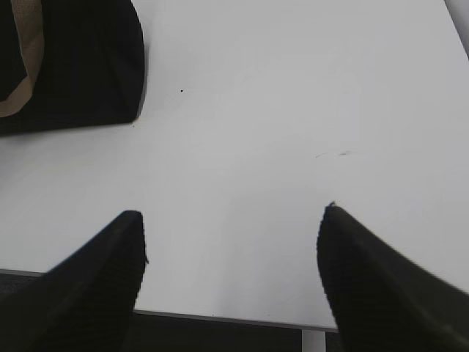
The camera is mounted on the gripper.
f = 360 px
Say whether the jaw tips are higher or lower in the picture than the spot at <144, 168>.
lower
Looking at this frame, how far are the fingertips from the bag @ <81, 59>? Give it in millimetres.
329
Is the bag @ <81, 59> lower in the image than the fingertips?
no
